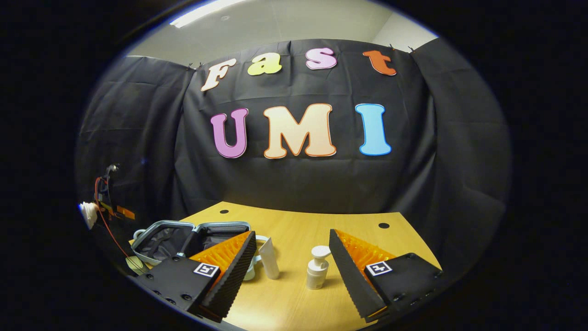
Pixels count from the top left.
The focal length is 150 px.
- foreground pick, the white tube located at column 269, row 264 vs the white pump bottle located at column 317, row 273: white pump bottle
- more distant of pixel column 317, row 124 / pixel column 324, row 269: pixel column 317, row 124
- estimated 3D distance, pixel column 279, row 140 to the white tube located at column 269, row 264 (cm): 62
